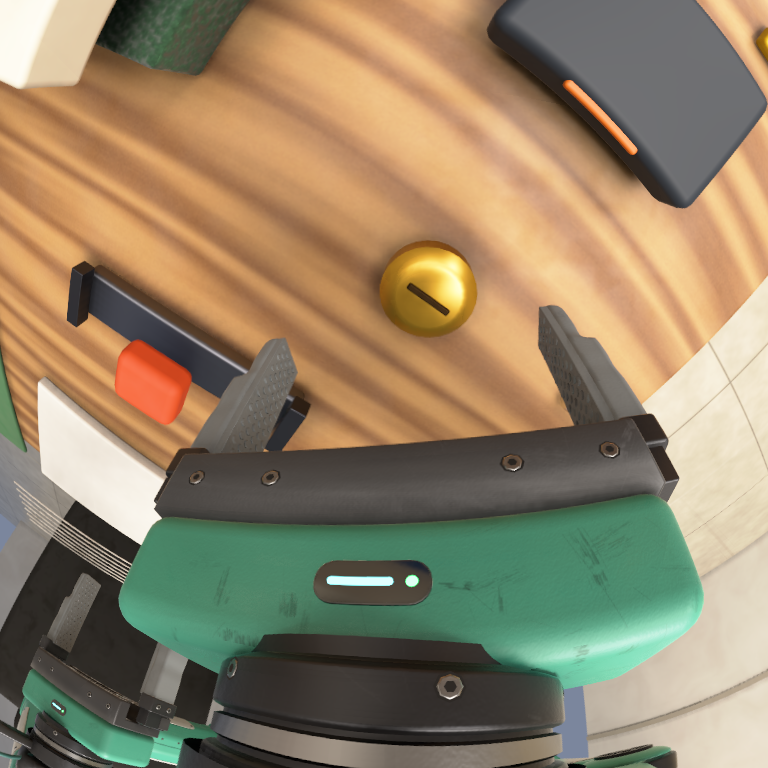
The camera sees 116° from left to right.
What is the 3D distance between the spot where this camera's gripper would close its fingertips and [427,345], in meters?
0.087

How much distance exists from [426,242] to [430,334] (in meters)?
0.054

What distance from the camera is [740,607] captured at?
1.531 meters

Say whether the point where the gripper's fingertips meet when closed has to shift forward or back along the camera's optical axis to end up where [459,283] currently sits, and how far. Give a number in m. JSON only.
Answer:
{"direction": "forward", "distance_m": 0.036}

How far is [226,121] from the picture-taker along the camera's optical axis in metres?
0.172

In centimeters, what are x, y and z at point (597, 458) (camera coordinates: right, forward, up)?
(4.2, 6.5, -1.5)

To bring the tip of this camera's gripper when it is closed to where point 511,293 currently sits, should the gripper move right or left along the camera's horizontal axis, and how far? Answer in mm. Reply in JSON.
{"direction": "right", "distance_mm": 66}

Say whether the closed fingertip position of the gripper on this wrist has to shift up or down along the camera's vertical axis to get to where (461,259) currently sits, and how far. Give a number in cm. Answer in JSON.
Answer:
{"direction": "up", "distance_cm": 4.9}

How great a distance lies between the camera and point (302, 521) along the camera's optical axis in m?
0.069

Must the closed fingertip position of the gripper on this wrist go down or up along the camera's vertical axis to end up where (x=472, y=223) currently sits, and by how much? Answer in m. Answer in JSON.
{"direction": "up", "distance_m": 0.072}

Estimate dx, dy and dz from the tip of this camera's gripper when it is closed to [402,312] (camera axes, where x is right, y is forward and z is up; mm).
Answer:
(-1, 49, 21)

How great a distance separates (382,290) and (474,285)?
5.2 cm

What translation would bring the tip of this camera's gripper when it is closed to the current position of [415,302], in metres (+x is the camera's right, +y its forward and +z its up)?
(0.006, 0.045, 0.026)

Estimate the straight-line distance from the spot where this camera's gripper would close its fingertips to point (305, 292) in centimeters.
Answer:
10.2

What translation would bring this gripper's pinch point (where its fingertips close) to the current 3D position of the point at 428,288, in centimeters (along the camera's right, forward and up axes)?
(1.2, 3.9, 3.3)

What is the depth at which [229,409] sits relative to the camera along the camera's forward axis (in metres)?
0.126

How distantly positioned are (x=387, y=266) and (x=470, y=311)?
0.054 m

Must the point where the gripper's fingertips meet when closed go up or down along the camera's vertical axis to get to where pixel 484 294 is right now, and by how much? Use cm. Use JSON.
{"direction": "up", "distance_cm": 3.6}

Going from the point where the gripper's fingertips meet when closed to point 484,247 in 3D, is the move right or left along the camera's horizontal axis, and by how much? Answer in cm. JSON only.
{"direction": "right", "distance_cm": 4.6}

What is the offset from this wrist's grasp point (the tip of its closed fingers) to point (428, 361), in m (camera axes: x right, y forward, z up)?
(0.018, 0.092, -0.004)
